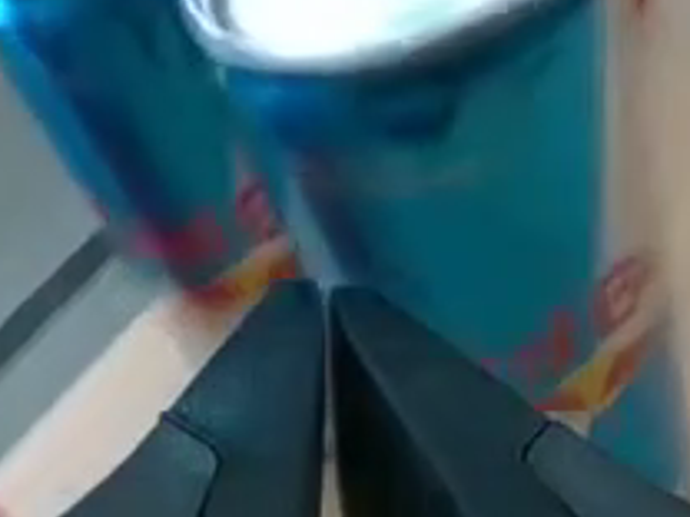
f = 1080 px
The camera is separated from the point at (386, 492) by 0.083 meters.
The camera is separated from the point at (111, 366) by 0.269 meters.
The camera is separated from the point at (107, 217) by 0.177 meters.
